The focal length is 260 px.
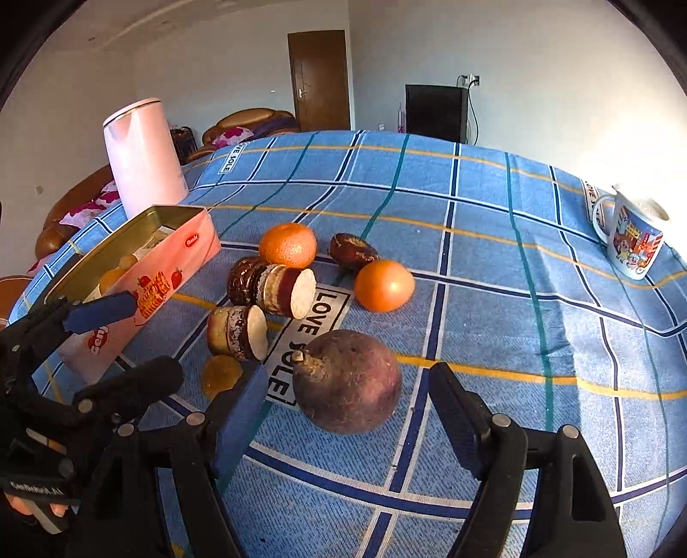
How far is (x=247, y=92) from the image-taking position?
2859 millimetres

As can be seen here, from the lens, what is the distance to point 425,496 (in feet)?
0.295

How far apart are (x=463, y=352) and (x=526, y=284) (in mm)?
96

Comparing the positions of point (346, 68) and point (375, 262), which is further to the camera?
point (346, 68)

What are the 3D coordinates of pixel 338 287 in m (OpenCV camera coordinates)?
(-0.006, -0.006, 0.194)

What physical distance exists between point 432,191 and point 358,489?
12.49 inches

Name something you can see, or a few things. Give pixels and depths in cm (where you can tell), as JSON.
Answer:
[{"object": "blue checked tablecloth", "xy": [493, 240], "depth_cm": 22.8}, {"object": "big purple-brown round root", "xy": [348, 379], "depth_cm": 9.5}, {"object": "printed mug", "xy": [631, 240]}, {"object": "dark round fruit", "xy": [241, 274], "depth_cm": 16.3}, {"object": "small brownish-yellow fruit", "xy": [221, 374], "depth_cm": 12.3}, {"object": "dark date-like fruit", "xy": [352, 251], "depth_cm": 18.6}]

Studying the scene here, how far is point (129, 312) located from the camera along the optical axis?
131mm

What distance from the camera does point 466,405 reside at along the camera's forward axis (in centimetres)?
7.6

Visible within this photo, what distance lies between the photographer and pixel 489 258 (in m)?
0.209

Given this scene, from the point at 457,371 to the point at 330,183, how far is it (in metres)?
0.293

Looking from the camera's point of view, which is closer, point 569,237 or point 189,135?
point 569,237

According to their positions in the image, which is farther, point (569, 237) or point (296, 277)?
point (569, 237)

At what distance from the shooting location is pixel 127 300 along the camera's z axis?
0.420ft

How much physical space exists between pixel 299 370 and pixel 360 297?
0.267 ft

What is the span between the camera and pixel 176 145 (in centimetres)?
270.3

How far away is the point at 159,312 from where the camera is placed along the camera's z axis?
0.187m

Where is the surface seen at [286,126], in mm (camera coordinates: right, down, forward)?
(-791, -2220, 2878)
